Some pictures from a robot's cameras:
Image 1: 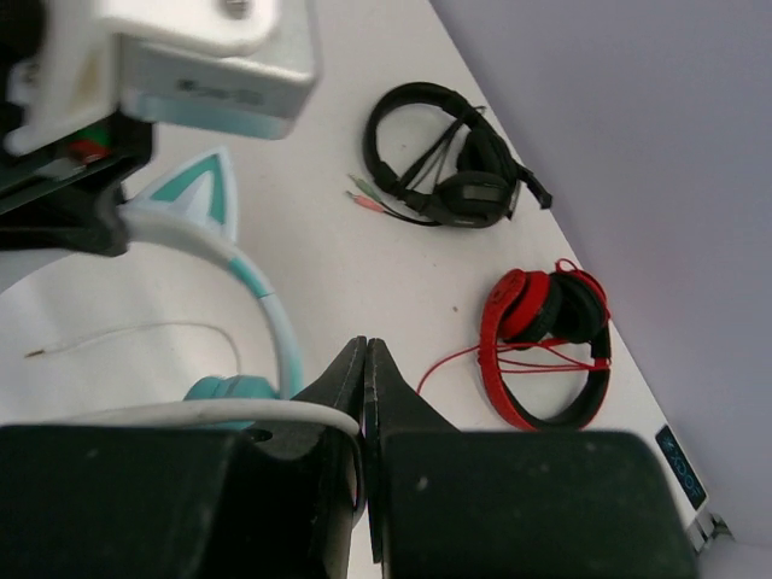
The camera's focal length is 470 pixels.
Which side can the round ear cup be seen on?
right
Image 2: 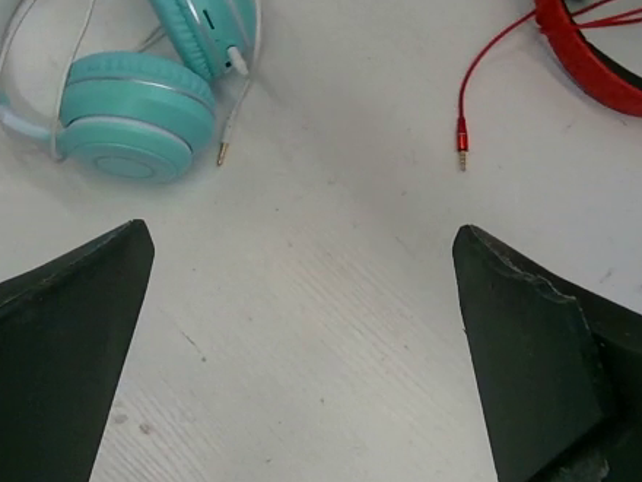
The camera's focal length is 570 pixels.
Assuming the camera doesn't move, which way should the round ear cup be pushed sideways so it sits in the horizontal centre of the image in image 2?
right
